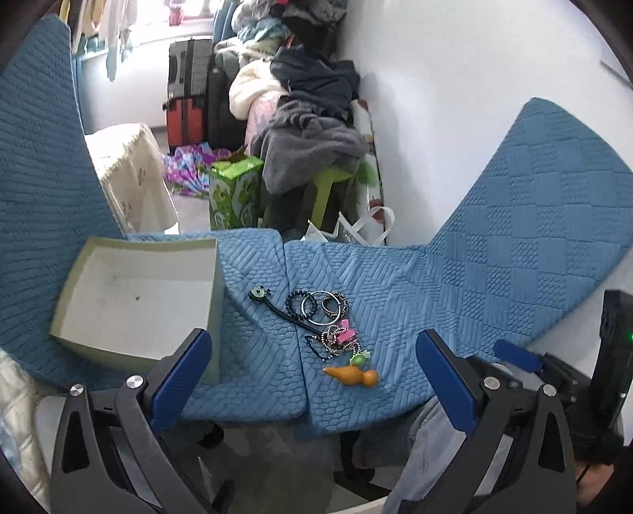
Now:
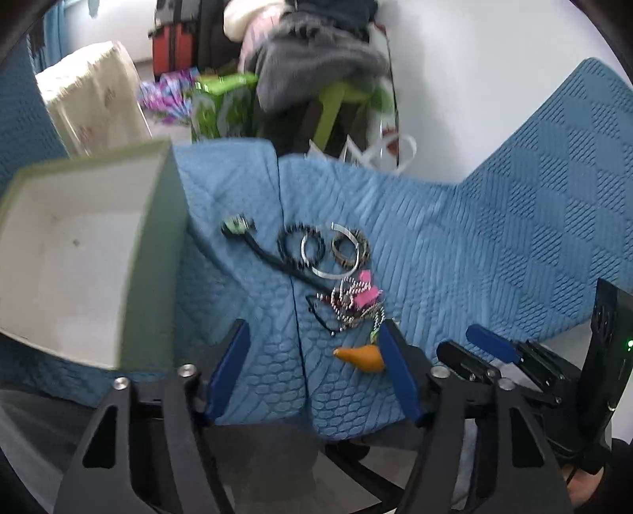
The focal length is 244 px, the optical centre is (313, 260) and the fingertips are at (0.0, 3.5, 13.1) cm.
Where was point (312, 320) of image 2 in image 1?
[310, 352]
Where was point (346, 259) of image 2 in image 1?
[331, 312]
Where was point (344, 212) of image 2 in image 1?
[331, 280]
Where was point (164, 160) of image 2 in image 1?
[216, 253]
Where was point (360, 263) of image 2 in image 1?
[341, 315]
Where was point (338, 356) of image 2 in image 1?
[327, 373]
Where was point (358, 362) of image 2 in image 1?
[340, 376]
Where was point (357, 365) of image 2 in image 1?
[340, 379]
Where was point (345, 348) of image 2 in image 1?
[332, 368]
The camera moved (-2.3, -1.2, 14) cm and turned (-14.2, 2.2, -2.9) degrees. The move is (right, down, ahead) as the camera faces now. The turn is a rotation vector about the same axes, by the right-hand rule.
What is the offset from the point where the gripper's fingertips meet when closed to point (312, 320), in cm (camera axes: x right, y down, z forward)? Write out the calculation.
Match in image 1: (310, 352)
Lens distortion: too large to triangulate
Depth ~ 23.7 cm
Right of the camera ~ -0.1 cm
Down from the camera ~ 6.0 cm
From the fingertips = (right, down, depth) - fingertips = (-0.1, 6.0, 23.7) - (0.0, 3.5, 13.1) = (-0.1, 2.5, 10.6) cm
Between the fingers? no
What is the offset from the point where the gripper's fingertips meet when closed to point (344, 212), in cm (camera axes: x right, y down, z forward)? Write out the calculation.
Match in image 1: (331, 280)
Lens distortion: small
Without the rotation = (331, 280) rotated by (14.2, -2.2, 2.9) degrees = (322, 220)
Parallax in x = 322 - 344 = -22 px
Pixels from centre = 322 - 313 = 9 px
Depth = (focal length * move right - pixels from centre * move ahead) / parallax = (244 * (-2.3) - 9 * 14) / (-22) = (-561.2 - 126) / (-22) = -687.2 / (-22) = 31.2 cm
Right of the camera ~ 4.0 cm
Down from the camera ~ -6.3 cm
From the fingertips = (right, down, depth) - fingertips = (4.0, -6.3, 31.2) - (0.0, 3.5, 13.1) = (4.0, -9.8, 18.1) cm
Between the fingers? no
